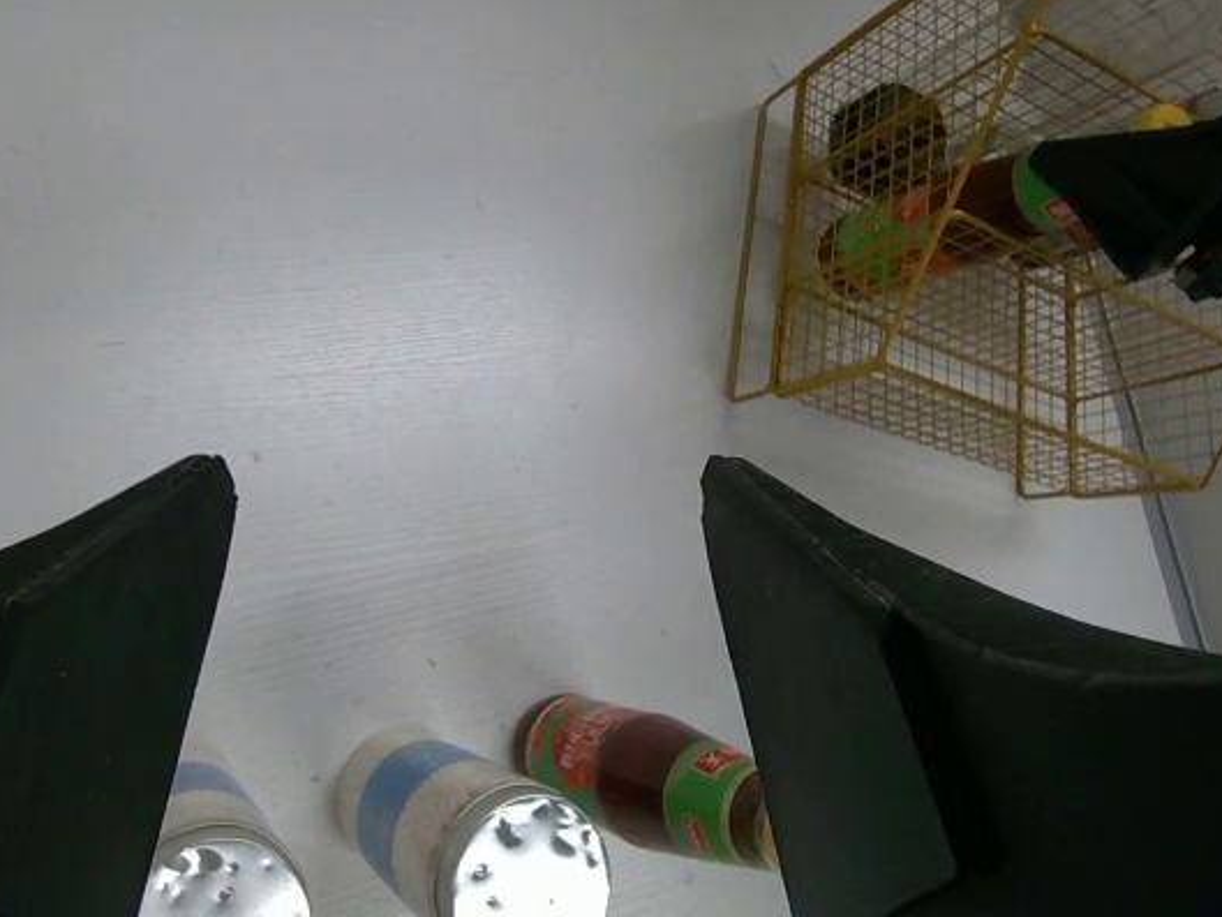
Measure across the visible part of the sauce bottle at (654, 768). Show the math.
True span ≈ 5.0 cm
Edges: (635, 845), (667, 719)
Span in the image = √((667 - 635)² + (845 - 719)²) = 130 px
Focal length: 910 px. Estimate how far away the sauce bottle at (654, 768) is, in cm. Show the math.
Depth = focal length · true span / span in the image = 910 · 5.0 / 130 = 35.0 cm
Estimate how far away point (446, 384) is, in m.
0.473
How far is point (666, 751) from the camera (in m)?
0.355
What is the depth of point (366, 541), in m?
0.440
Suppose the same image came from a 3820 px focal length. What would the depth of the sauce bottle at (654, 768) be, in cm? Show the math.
Depth = focal length · true span / span in the image = 3820 · 5.0 / 130 = 146.9 cm
